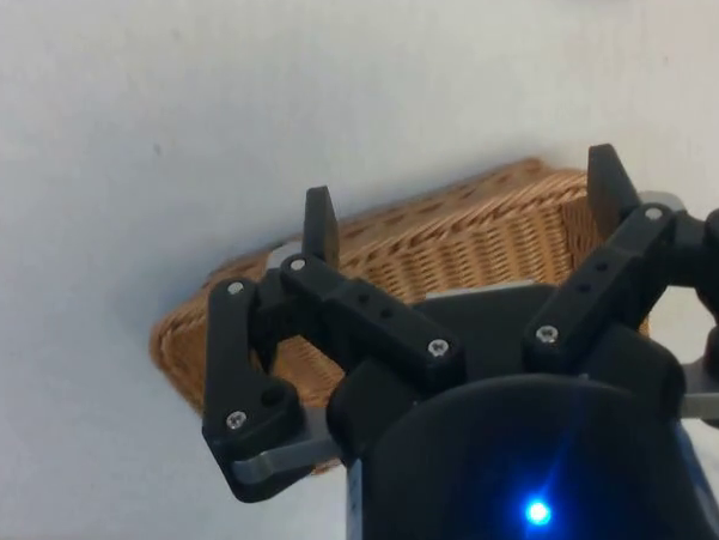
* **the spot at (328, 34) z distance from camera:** 40.0 centimeters.
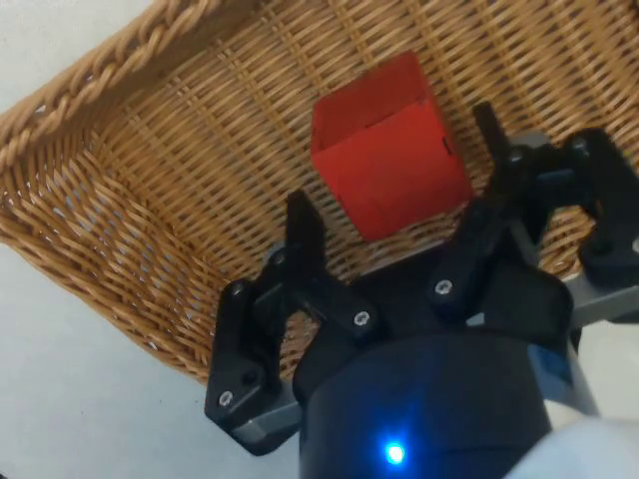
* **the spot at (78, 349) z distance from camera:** 41.1 centimeters.
